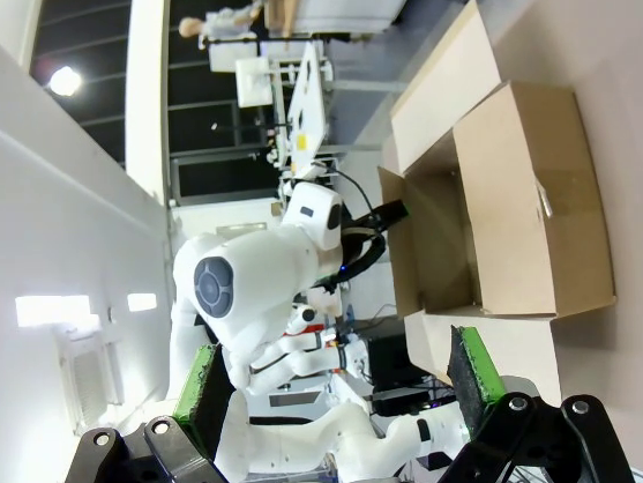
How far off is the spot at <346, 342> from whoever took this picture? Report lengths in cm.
213.0 centimetres
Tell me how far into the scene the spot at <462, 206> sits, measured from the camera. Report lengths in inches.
28.9 inches
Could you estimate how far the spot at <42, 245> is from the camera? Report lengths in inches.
80.9 inches
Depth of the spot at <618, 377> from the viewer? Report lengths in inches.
14.9 inches
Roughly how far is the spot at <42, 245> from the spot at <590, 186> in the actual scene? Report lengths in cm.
253.1 centimetres
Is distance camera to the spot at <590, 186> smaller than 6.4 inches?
No
